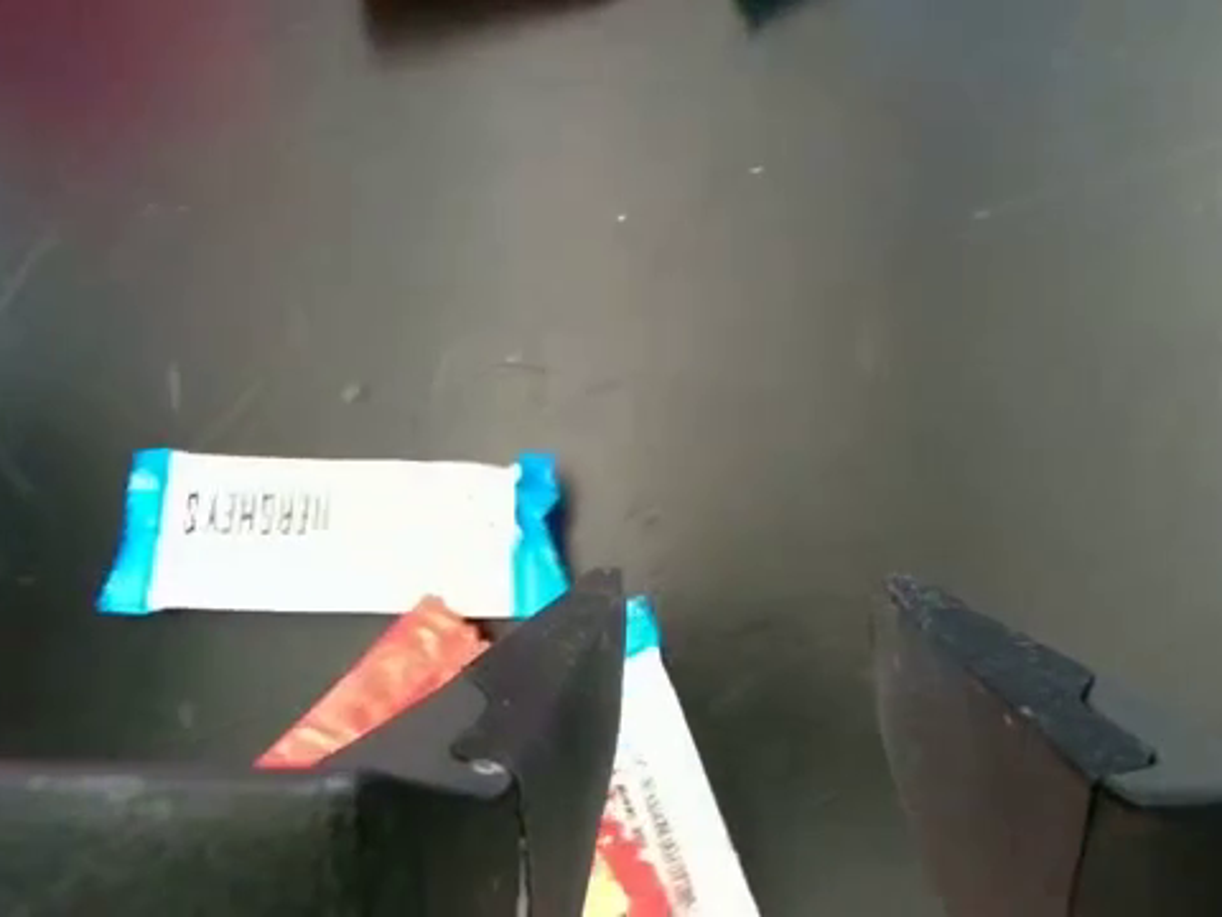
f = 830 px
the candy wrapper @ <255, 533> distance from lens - 17 cm.
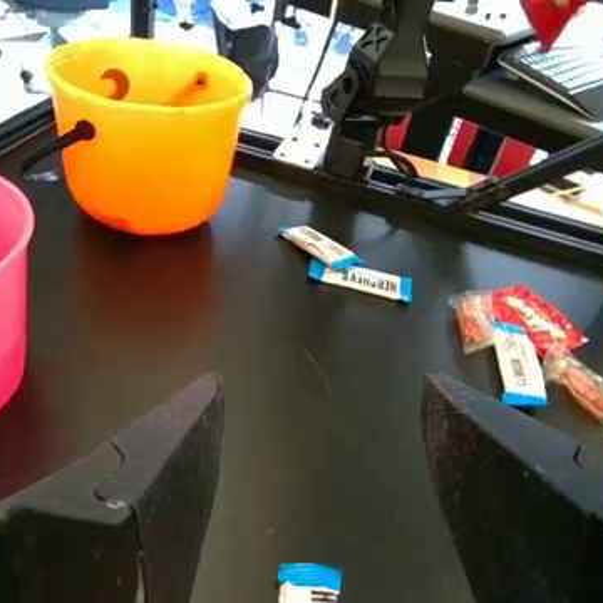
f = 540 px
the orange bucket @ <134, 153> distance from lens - 43 cm.
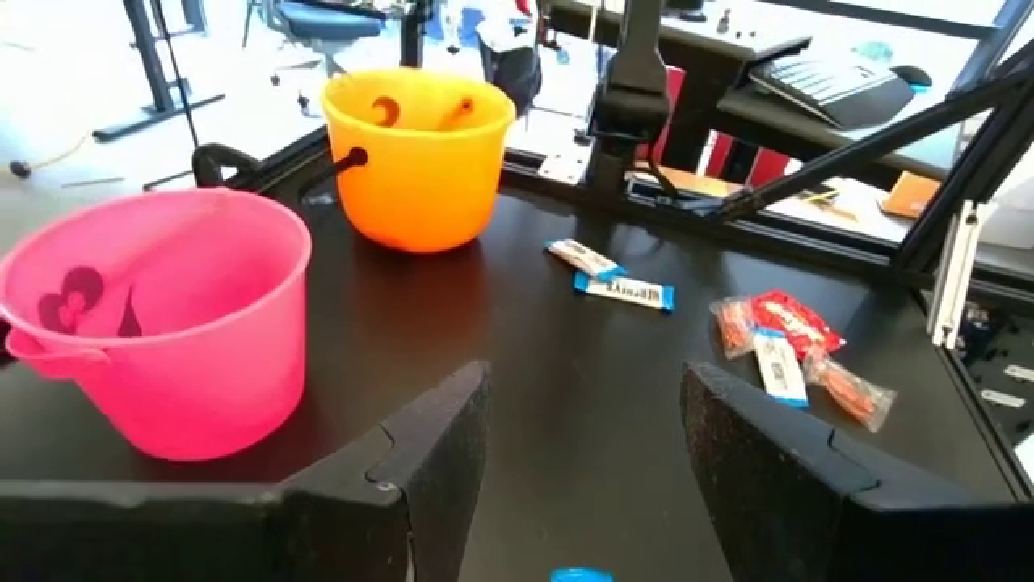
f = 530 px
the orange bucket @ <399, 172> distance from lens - 43 cm.
